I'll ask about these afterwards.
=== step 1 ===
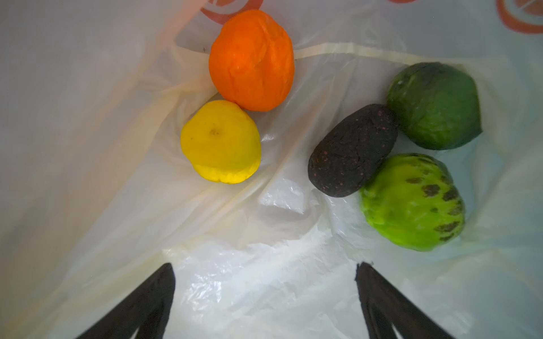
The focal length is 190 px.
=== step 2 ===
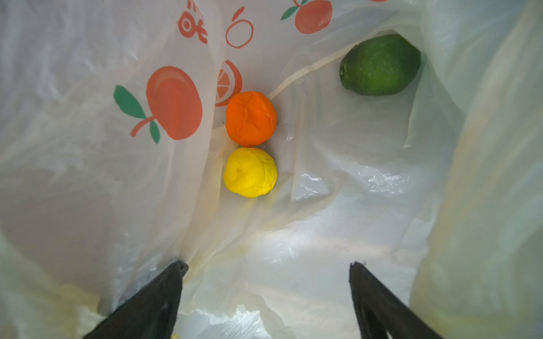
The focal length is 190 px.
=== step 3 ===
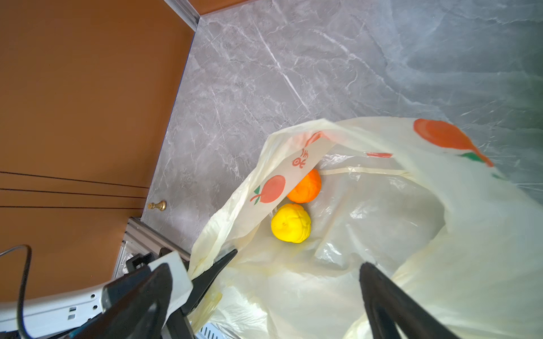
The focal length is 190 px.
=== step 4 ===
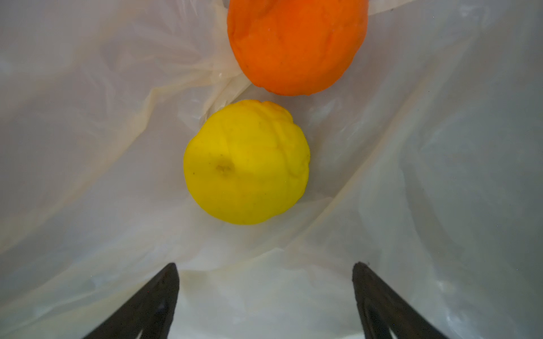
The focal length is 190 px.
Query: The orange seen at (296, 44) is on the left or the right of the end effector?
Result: Right.
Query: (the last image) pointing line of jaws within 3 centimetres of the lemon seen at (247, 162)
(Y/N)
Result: N.
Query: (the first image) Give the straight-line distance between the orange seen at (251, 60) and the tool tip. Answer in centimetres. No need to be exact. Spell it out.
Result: Thirteen centimetres.
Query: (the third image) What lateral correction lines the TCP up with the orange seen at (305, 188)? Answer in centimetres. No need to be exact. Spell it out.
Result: Seven centimetres to the right.
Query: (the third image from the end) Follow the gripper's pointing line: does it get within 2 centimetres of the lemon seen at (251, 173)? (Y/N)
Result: N.
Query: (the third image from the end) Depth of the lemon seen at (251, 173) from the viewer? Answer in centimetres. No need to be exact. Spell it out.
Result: Twenty-five centimetres.
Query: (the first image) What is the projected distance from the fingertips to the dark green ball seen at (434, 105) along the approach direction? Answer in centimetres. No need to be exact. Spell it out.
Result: Nine centimetres.
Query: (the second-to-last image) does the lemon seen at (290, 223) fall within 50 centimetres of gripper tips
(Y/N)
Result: Y.
